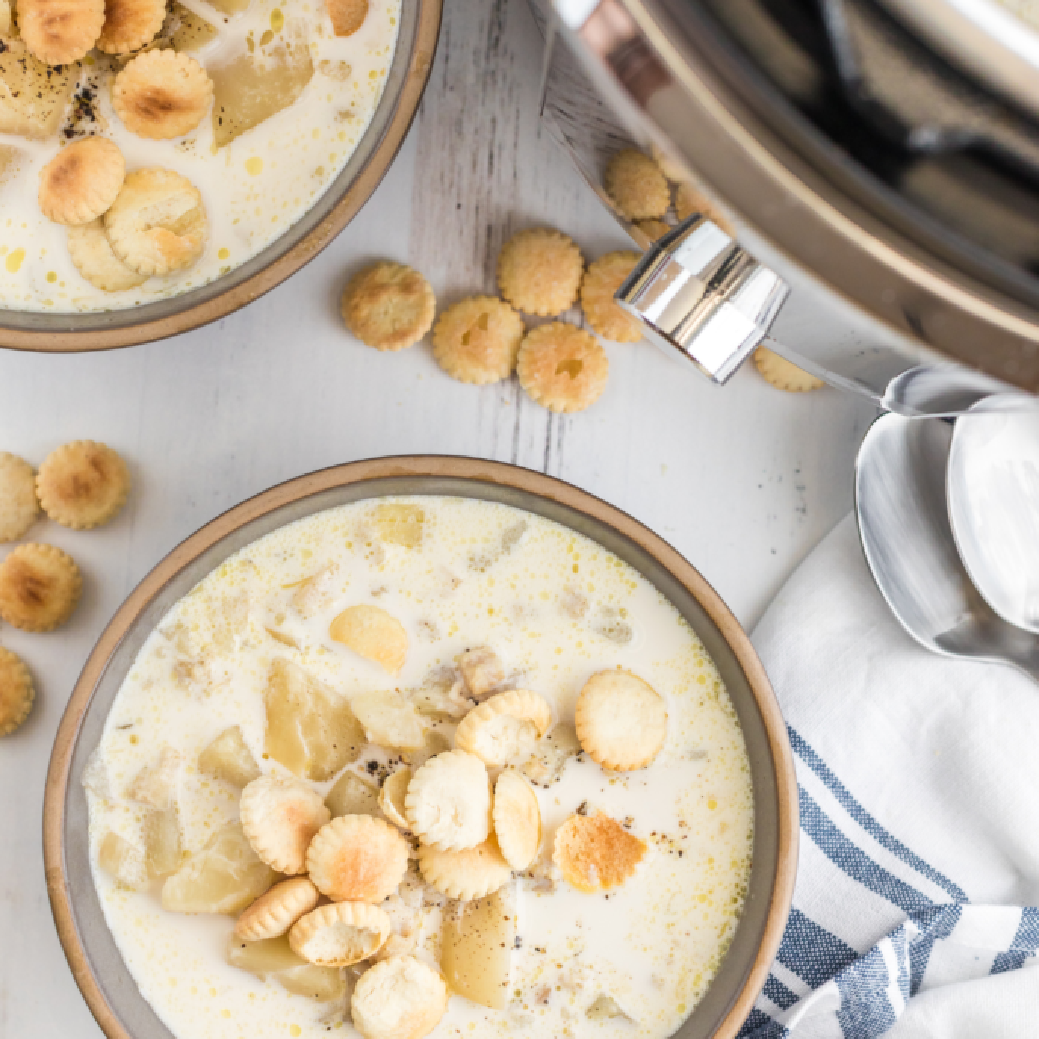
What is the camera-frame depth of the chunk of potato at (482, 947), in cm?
66.2
